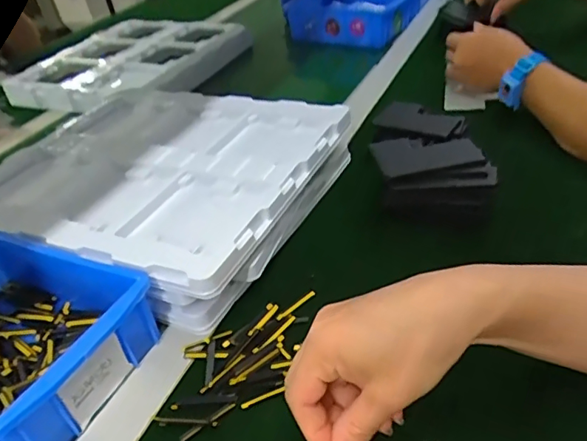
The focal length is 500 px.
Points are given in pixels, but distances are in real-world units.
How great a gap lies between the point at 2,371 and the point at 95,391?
0.282ft

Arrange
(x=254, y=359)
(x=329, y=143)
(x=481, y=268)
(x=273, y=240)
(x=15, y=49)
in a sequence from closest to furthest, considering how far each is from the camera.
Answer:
(x=481, y=268), (x=254, y=359), (x=273, y=240), (x=329, y=143), (x=15, y=49)

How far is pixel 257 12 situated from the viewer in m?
1.190

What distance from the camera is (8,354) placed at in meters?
0.386

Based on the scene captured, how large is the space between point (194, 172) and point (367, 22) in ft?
1.902

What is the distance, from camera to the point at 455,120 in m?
0.556

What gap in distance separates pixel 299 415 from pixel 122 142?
396 mm

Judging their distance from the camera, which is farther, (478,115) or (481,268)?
(478,115)

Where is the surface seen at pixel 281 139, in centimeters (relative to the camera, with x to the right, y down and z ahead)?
(-1.2, -8.3, 51.2)

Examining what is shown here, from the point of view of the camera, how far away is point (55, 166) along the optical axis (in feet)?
1.718

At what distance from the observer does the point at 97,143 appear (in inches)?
21.78

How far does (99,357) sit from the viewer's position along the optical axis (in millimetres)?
336

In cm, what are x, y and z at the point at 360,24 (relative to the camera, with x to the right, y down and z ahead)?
(12.3, -35.5, 91.4)

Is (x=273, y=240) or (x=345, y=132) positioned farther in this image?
(x=345, y=132)

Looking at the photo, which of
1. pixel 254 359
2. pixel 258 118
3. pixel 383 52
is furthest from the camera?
pixel 383 52

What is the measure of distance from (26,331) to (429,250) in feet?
1.142

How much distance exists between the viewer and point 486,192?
41.2 cm

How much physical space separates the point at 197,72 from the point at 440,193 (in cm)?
55.3

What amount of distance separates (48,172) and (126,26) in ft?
2.095

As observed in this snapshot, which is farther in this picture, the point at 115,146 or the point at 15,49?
the point at 15,49

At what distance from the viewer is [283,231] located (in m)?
0.452

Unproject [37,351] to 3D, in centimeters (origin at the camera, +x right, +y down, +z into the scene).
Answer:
(-19.8, 10.1, 38.9)

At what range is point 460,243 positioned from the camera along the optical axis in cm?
43.8
